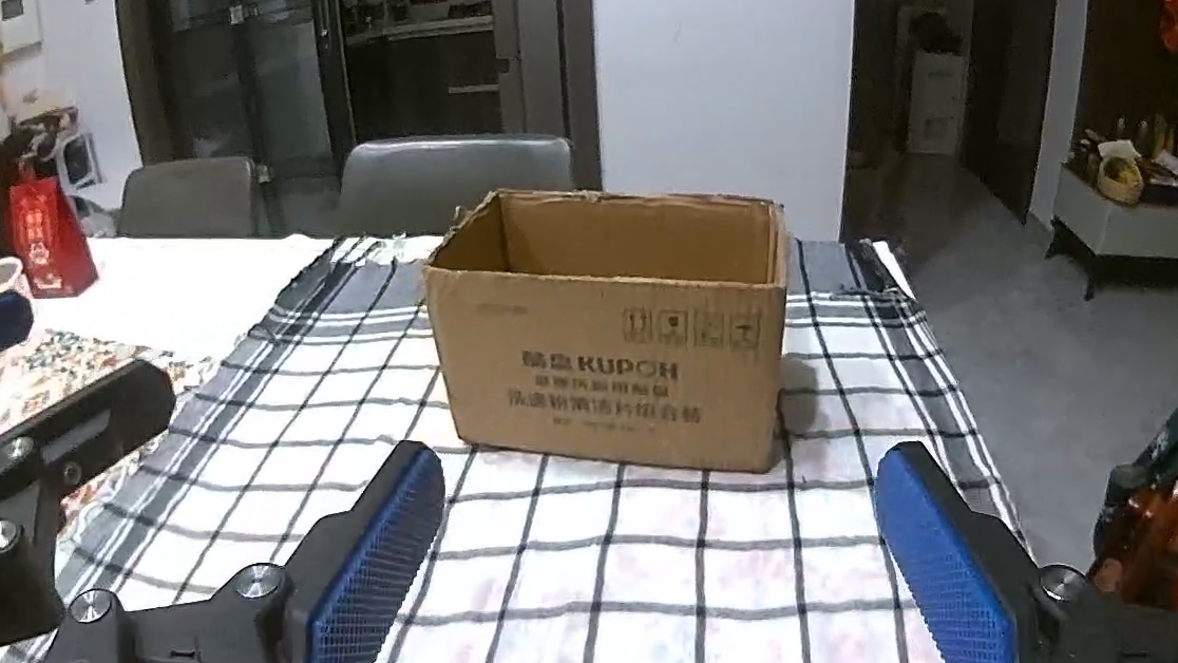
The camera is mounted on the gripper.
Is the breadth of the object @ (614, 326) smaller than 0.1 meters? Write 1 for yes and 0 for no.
0
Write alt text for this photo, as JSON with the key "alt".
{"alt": "An open, empty-looking cardboard box on a cloth-covered table, seen between two gripper fingers"}
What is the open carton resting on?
The open carton is resting on a table covered with a cloth.
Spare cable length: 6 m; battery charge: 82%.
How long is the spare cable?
6 m
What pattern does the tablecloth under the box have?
It has a checked pattern of dark lines on white.
